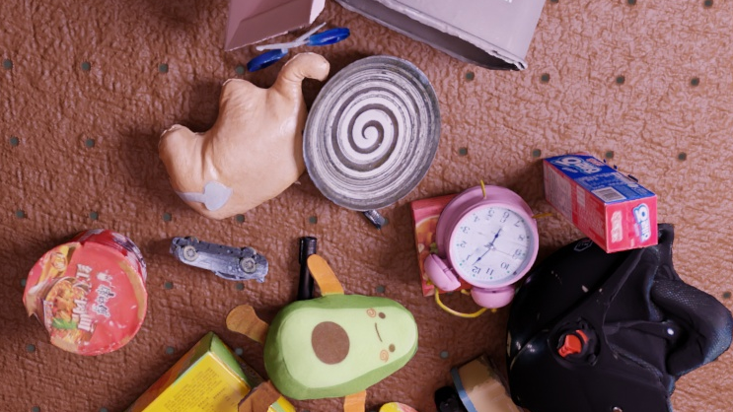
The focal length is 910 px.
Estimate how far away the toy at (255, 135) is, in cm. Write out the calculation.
Opposite edges: (173, 190), (329, 62)
Real size: about 22.9 cm
Size in the image = sqrt((329 - 173)^2 + (190 - 62)^2) = 202 px
Depth = focal length * real size / size in the image = 910 * 22.9 / 202 = 103.2 cm
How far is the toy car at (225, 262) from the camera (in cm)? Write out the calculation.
Opposite edges: (170, 251), (268, 267)
Real size: about 12.0 cm
Size in the image = sqrt((268 - 170)^2 + (267 - 251)^2) = 99 px
Depth = focal length * real size / size in the image = 910 * 12.0 / 99 = 110.3 cm
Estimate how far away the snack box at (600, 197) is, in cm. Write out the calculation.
Opposite edges: (546, 158), (655, 244)
Real size: about 15.3 cm
Size in the image = sqrt((655 - 546)^2 + (244 - 158)^2) = 139 px
Depth = focal length * real size / size in the image = 910 * 15.3 / 139 = 100.2 cm
